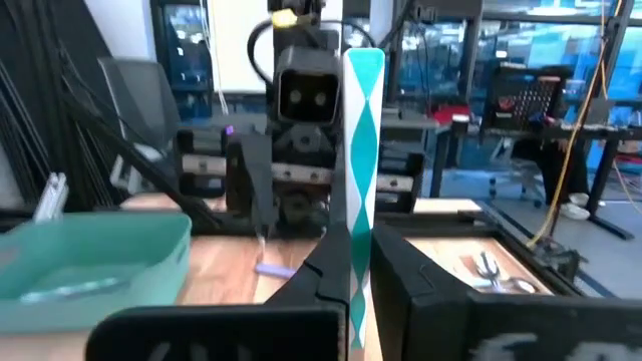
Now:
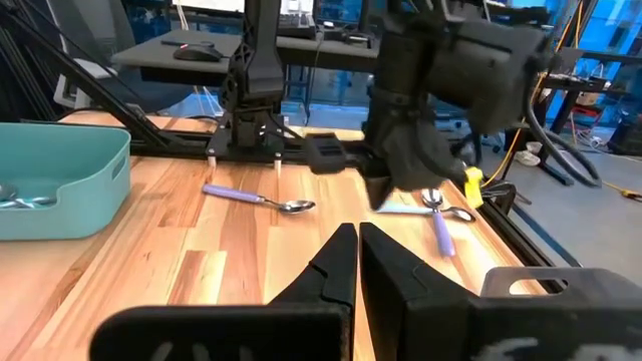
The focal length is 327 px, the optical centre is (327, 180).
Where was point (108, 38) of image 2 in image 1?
[158, 122]
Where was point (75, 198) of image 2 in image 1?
[145, 284]
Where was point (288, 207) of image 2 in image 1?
hidden
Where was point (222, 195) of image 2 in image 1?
[273, 273]
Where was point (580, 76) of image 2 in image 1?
[616, 125]
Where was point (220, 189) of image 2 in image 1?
[271, 267]
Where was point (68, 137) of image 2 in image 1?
[140, 226]
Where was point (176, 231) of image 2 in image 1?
hidden
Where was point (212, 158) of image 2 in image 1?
[260, 235]
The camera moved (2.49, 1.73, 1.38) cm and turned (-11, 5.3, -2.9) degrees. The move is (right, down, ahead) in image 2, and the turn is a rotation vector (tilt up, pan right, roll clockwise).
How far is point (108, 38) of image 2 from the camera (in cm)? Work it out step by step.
In image 1: (158, 122)
Lens distortion: small
Corrected for the turn = (158, 122) rotated by (11, -5.3, 2.9) degrees = (111, 38)
Disparity in x = 111 − 108 = 3 px, too small to triangulate
Depth by eye ≈ 198.4 cm
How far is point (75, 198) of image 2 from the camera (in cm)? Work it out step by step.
In image 1: (145, 284)
Lens distortion: small
Corrected for the turn = (145, 284) rotated by (11, -5.3, 2.9) degrees = (108, 212)
Disparity in x = 108 − 75 = 33 px
Pixels from centre = 108 − 327 = -219 px
Depth = (focal length × move right − pixels from centre × move ahead) ÷ disparity = (327 × 2.49 − (-219) × 1.38) ÷ 33 = (814.23 − (-302.22)) ÷ 33 = 1116.45 ÷ 33 = 33.8 cm
